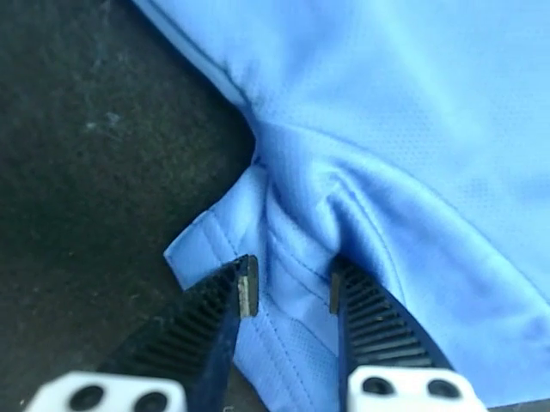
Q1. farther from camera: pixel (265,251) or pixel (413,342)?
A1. Pixel (265,251)

